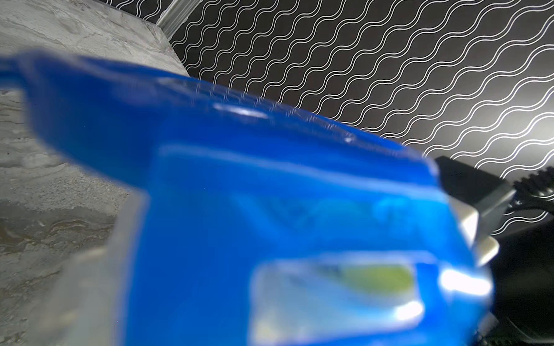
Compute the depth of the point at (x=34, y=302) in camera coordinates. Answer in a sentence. Looking through the camera, the point at (x=34, y=302) is about 19.7 cm away.
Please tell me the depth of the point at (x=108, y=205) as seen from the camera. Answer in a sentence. Looking through the camera, the point at (x=108, y=205) is about 28.3 cm away.
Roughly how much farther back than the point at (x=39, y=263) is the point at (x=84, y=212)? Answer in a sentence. Seen from the camera, the point at (x=84, y=212) lies further off than the point at (x=39, y=263) by about 4.8 cm.
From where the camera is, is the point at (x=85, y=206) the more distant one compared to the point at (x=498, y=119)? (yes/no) no
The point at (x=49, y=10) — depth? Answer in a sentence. The point at (x=49, y=10) sits 32.3 cm from the camera.
